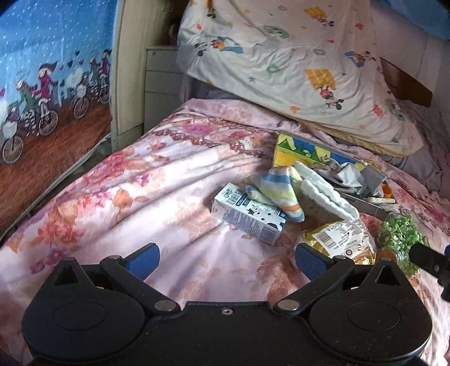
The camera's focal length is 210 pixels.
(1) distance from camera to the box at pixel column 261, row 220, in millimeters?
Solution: It's 308 mm away.
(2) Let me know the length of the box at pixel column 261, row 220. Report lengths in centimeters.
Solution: Approximately 11.3 cm.
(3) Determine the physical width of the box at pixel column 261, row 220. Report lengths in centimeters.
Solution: Something like 5.1 cm.
